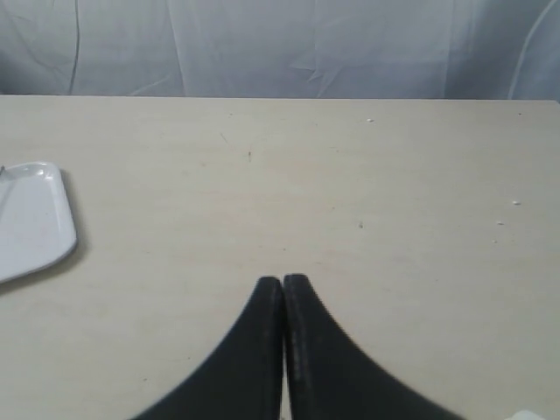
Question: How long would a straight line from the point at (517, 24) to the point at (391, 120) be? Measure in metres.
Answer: 0.282 metres.

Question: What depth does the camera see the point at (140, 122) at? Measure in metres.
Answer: 0.624 metres.

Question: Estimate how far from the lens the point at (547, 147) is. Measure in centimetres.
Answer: 53.1 centimetres.

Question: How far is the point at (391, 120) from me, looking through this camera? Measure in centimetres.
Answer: 60.4 centimetres.

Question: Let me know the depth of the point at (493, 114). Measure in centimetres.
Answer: 61.2 centimetres.

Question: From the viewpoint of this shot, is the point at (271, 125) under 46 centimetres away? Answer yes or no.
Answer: No.

